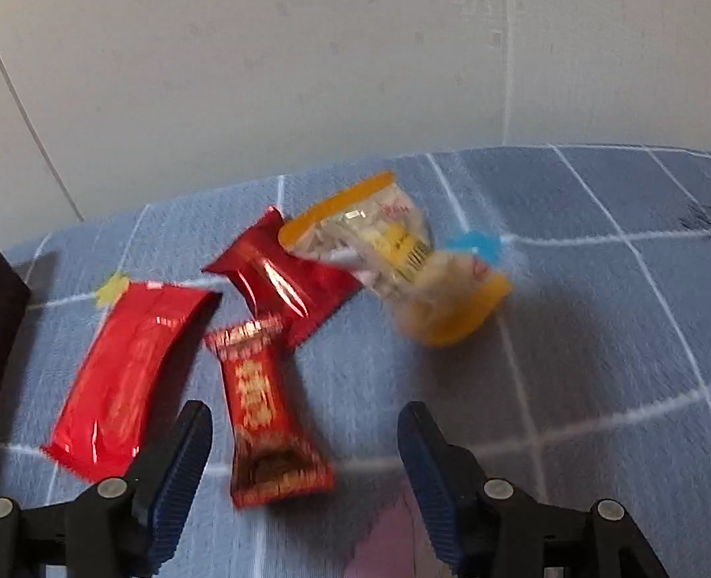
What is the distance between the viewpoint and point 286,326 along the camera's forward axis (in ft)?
0.573

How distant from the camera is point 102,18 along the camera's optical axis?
0.195 m

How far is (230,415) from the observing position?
14.1cm

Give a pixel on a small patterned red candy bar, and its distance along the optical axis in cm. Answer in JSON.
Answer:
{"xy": [270, 423], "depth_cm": 13.8}

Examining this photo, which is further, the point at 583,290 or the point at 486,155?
the point at 486,155

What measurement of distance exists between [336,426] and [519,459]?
0.073 meters

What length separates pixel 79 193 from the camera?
0.968 feet

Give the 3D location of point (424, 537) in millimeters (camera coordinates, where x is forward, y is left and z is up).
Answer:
(120, -26, -85)

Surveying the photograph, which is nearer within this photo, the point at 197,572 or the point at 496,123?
the point at 197,572

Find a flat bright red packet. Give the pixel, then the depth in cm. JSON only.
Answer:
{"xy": [131, 377], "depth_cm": 15.5}

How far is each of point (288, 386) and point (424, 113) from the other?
0.239m

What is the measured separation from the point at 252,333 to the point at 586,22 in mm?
346

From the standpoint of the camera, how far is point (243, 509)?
12.9 centimetres

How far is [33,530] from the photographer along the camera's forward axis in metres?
0.051

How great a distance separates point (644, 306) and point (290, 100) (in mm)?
269

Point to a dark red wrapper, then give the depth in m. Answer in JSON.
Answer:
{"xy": [282, 277], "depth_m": 0.186}

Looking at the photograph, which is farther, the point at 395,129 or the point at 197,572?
the point at 395,129

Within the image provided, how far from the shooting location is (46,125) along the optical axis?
0.787 feet

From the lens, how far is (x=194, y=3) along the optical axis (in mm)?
207

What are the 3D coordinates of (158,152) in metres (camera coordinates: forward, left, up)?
(0.286, 0.157, 0.113)
